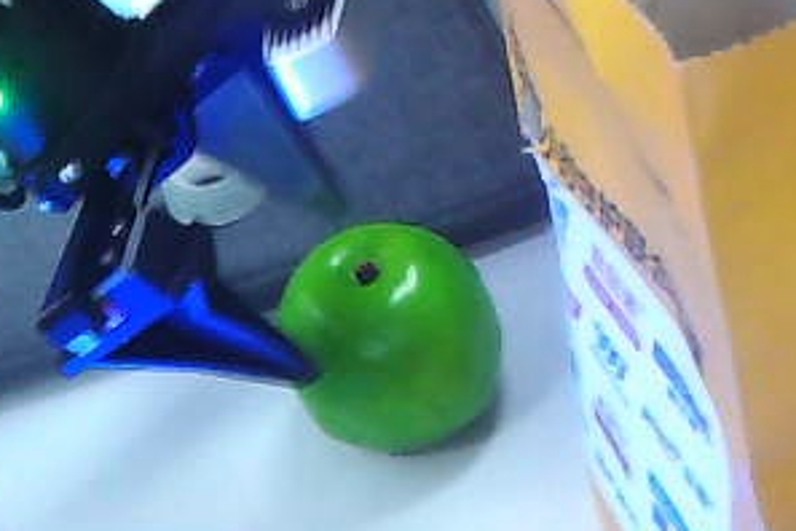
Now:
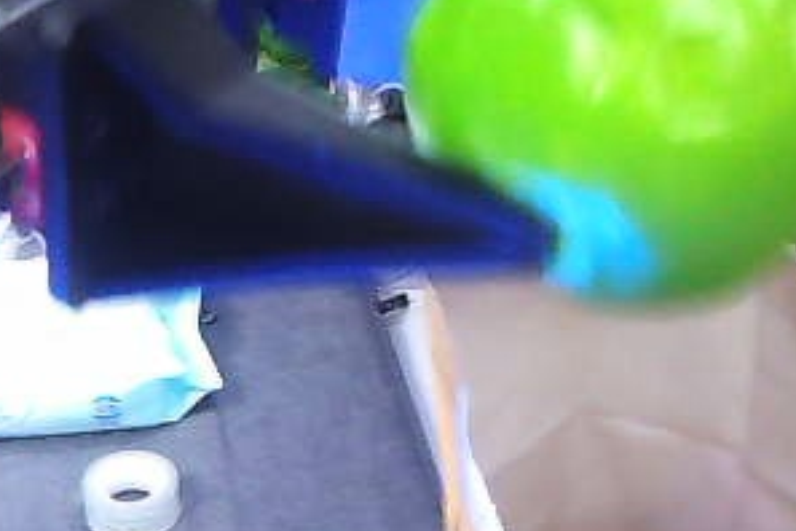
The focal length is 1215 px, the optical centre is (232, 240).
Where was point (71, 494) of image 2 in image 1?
[150, 192]
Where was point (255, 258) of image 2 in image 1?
moved
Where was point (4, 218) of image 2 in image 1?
moved
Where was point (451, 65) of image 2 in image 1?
out of view
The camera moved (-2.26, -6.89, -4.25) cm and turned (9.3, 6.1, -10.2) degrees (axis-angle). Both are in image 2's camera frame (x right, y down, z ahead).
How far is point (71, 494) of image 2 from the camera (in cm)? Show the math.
In image 1: (150, 192)
Lens distortion: small
Corrected for the turn = (150, 192) rotated by (-9.3, -6.1, 10.2) degrees = (10, 364)
Shift in y = 364 - 494 = -130 px
Pixels from centre = 364 - 240 = 124 px
Depth = (focal length · move down - pixels from centre · move ahead) / shift = (1215 · (-6.89) - 124 · (-4.25)) / (-130) = (-8371.35 - (-527)) / (-130) = -7844.35 / (-130) = 60.3 cm
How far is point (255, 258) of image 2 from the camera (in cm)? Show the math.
In image 1: it moved, so can't triangulate
Depth by eye ≈ 21.0 cm
